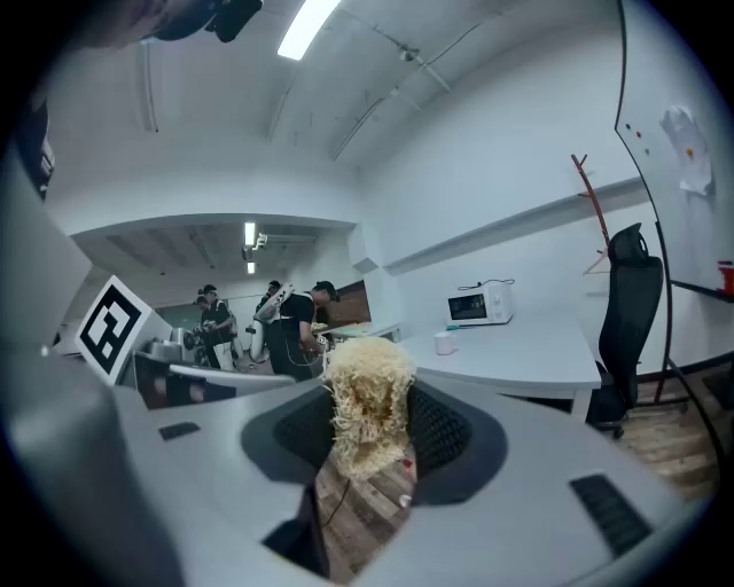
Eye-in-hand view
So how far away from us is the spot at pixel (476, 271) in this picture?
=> Approximately 56.5 in
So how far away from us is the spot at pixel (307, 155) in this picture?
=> Approximately 73.7 in
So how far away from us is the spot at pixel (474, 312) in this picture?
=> Approximately 41.5 in
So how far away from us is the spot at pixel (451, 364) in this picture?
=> Approximately 24.5 in
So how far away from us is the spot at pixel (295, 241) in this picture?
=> Approximately 149.5 in
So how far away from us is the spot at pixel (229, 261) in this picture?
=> Approximately 180.5 in
